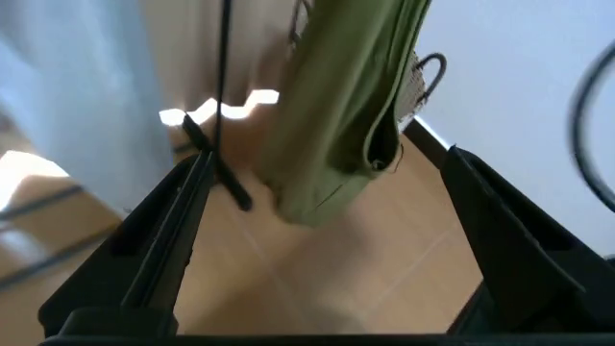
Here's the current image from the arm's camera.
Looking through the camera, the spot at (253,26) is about 36.3 inches away.
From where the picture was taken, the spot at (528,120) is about 41.2 inches away.
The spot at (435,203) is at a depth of 46.3 inches.
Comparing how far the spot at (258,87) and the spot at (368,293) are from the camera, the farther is the spot at (258,87).
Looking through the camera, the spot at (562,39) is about 35.0 inches away.
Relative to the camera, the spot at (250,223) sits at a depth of 36.7 inches.
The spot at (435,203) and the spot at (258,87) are 31.1 inches apart.
